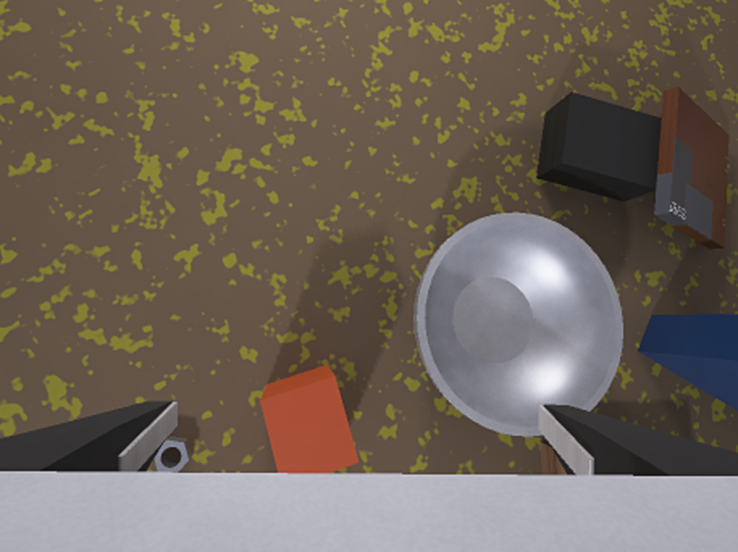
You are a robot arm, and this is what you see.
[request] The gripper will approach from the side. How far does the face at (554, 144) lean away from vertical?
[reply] 0 deg
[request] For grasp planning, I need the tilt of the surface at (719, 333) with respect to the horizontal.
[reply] 90 deg
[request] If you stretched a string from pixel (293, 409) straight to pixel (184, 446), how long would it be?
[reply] 3 in
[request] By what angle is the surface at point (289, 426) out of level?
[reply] 0 deg
